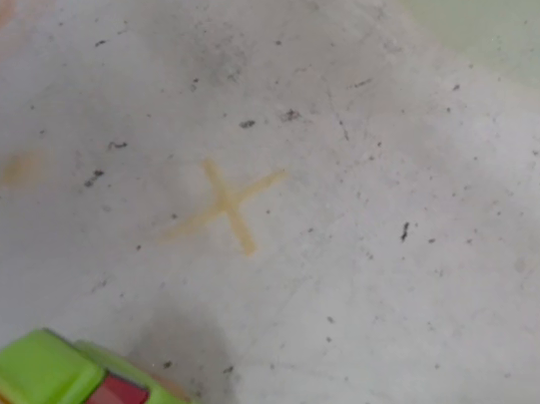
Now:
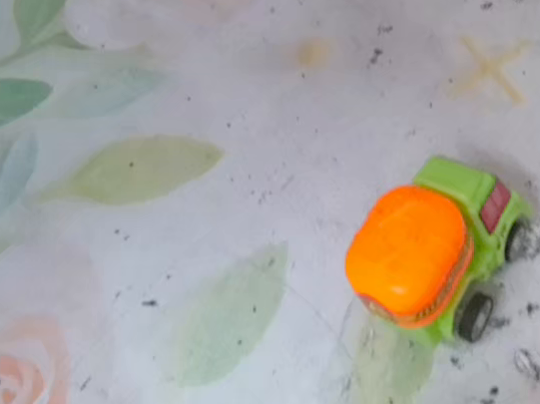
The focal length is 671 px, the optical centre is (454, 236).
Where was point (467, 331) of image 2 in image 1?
out of view
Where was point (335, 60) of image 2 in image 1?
[43, 180]
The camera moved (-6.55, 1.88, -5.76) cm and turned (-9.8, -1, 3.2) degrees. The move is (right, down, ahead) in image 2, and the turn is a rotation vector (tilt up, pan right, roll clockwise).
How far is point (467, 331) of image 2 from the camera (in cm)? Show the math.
Match in image 1: out of view, so can't triangulate
Depth: about 17.5 cm
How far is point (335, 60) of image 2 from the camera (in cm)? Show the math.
Match in image 1: (43, 180)
Lens distortion: small, but non-square pixels can throw off triangulation
Depth: about 23.1 cm
